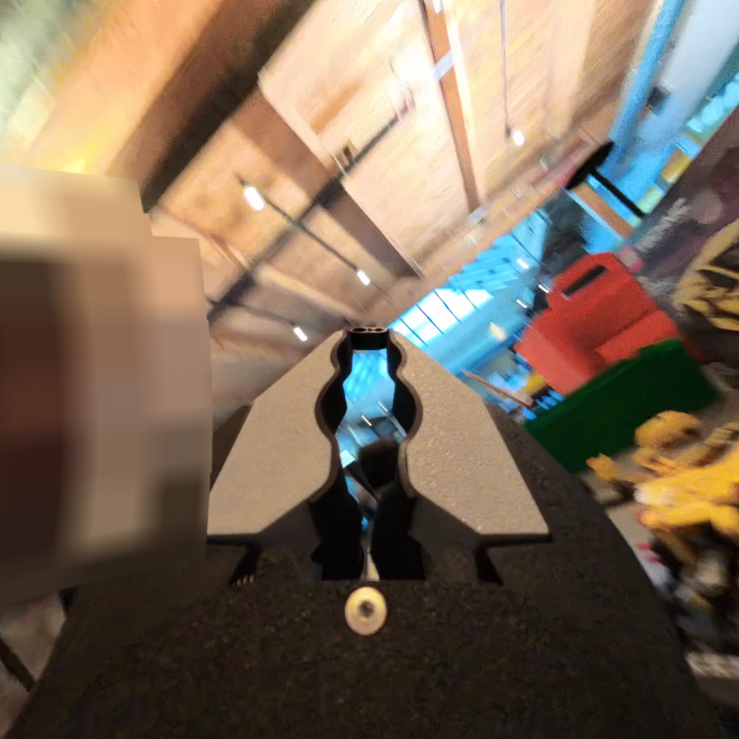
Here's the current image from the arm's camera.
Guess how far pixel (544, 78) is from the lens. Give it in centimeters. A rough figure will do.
397 centimeters
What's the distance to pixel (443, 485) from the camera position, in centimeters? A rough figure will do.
7 centimeters
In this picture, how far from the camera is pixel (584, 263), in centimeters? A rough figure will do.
79 centimeters
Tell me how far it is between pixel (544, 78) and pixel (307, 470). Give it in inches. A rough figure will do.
216 inches
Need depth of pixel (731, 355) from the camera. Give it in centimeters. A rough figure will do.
46 centimeters
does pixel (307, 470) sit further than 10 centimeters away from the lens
no
